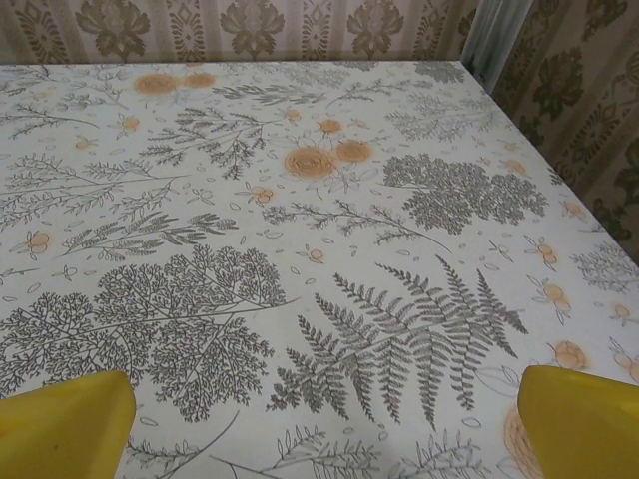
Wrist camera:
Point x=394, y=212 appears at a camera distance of 28.8 centimeters.
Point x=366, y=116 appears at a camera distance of 36.8 centimeters.
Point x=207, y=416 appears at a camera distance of 18.6 centimeters.
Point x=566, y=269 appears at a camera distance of 26.6 centimeters.
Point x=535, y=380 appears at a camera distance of 8.8 centimeters.
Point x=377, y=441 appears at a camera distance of 18.6 centimeters.
